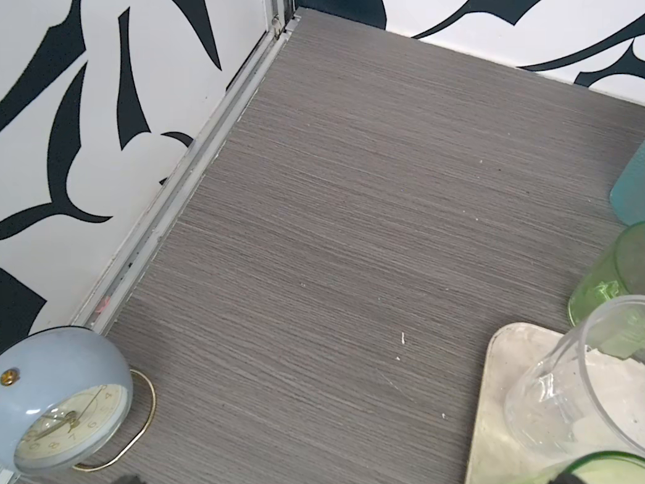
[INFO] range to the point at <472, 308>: 37.0 centimetres.
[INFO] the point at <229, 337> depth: 36.1 centimetres.
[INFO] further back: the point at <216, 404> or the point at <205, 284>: The point at <205, 284>.
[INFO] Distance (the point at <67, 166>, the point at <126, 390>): 18.8 centimetres.
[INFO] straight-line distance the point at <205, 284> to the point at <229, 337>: 5.4 centimetres.
